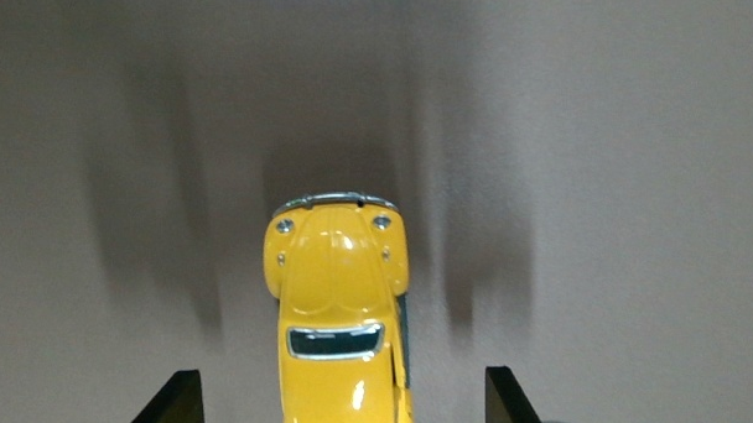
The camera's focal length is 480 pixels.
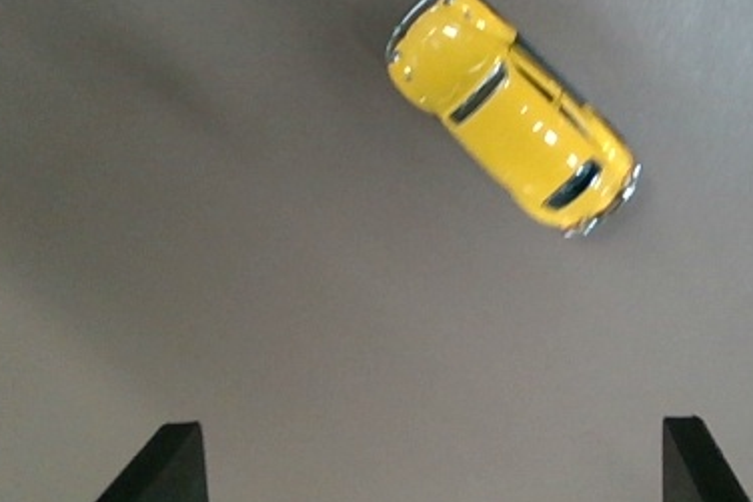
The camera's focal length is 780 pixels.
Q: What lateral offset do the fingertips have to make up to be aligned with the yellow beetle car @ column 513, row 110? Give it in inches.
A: Right by 0.8 inches
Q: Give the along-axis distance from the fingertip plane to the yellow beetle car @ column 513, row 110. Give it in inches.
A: Roughly 4.9 inches
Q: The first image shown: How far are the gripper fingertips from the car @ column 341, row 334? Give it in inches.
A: Roughly 1.3 inches
